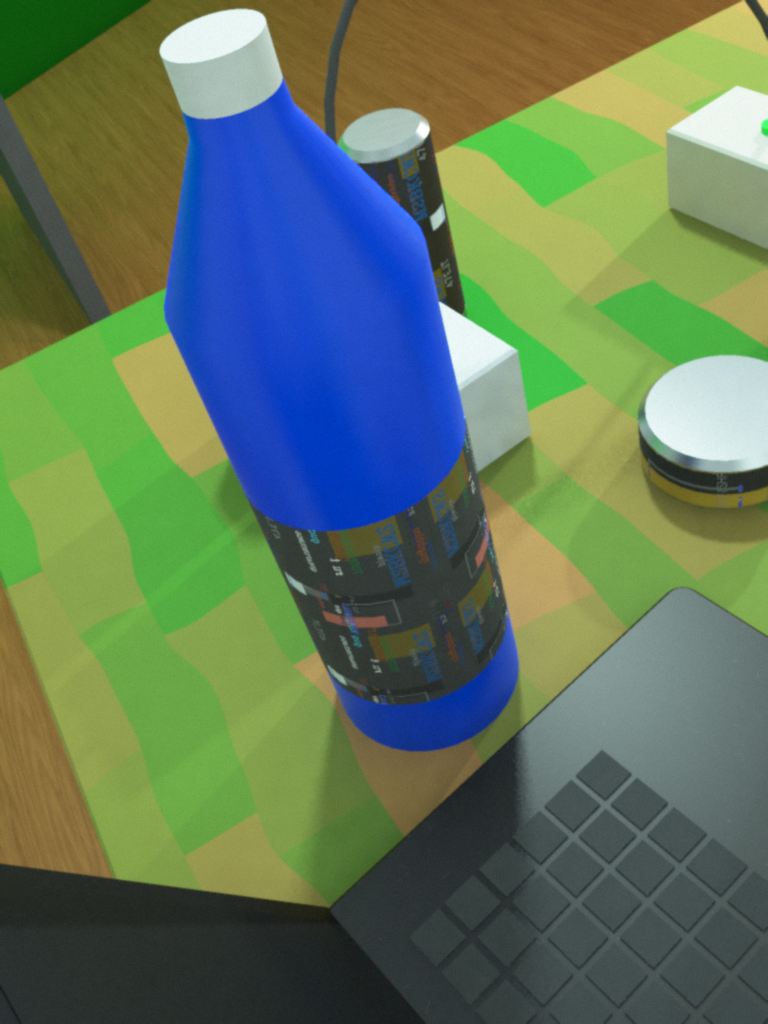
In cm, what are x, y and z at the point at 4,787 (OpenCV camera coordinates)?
(-54.7, 39.7, 153.7)

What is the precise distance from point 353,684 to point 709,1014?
0.599 feet

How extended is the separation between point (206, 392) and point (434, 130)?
2362 millimetres

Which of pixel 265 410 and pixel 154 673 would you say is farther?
pixel 154 673

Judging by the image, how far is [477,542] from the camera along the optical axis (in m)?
0.416

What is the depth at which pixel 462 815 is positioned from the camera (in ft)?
1.463

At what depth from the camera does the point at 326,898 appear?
0.447 m

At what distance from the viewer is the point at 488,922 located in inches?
16.29

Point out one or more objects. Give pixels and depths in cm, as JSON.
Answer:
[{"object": "bottle", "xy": [334, 396], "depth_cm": 32.8}]

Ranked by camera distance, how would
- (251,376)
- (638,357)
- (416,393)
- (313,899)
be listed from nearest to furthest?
(251,376) → (416,393) → (313,899) → (638,357)

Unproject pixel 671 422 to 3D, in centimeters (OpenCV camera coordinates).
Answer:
(14.5, -4.5, 53.8)

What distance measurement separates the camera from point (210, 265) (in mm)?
313

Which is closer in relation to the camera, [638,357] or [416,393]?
[416,393]

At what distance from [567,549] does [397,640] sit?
0.507 feet

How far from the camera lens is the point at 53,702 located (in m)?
0.550

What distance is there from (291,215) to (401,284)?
40mm

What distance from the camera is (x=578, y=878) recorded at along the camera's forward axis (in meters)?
0.416

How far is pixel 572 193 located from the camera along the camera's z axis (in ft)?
2.482
